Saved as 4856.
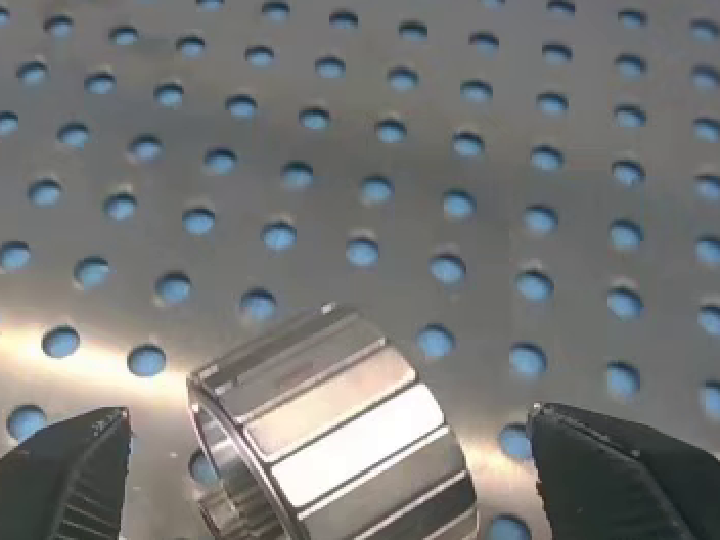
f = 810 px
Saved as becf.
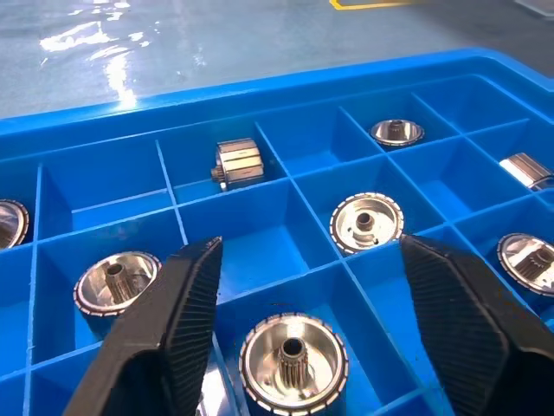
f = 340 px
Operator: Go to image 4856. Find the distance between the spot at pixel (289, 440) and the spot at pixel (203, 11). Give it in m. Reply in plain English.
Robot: About 0.148 m, straight-line.
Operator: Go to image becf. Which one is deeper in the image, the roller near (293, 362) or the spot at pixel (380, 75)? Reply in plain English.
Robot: It's the spot at pixel (380, 75).
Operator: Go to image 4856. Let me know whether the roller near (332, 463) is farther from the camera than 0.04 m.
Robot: Yes.
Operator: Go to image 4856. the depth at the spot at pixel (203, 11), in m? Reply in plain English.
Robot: The depth is 0.220 m.
